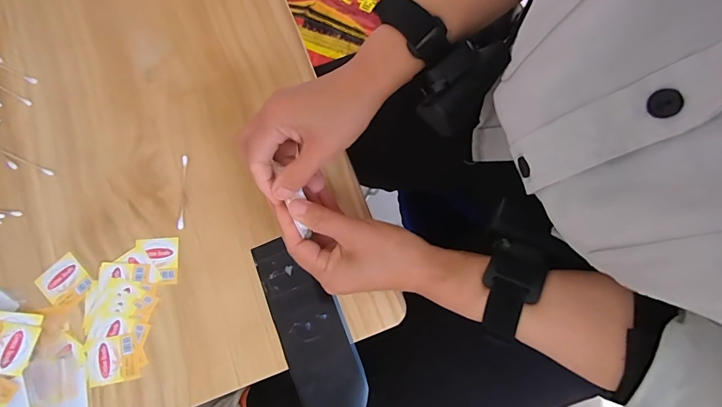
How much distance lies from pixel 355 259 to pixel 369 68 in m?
0.14

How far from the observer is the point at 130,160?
370 mm

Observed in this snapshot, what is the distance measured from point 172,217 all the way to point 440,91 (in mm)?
267

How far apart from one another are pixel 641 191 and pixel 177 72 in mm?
403

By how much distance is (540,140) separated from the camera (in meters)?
0.20

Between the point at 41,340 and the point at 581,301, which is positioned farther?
the point at 41,340

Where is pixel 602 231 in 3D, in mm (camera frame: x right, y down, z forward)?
(117, 14, 192)

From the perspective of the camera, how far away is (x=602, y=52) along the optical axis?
173 millimetres

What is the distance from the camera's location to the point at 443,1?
257mm

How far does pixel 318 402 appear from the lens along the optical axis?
33.8cm

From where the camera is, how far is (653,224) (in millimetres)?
166

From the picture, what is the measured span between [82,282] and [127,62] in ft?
0.75

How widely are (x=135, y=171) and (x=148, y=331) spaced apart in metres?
0.15

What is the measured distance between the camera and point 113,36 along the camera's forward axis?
395 millimetres

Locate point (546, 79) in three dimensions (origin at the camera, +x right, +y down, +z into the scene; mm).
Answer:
(93, -63, 196)

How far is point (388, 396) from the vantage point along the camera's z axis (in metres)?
0.37

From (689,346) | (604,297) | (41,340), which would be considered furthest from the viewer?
(41,340)

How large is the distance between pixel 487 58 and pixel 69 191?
39.0cm

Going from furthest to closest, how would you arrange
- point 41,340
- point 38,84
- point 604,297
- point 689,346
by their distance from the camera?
point 38,84 → point 41,340 → point 604,297 → point 689,346

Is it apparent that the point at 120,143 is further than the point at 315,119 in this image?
Yes

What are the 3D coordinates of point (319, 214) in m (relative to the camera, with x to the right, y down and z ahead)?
(-0.031, 0.008, 0.284)

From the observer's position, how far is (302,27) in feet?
3.24

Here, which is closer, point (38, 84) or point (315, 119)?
point (315, 119)
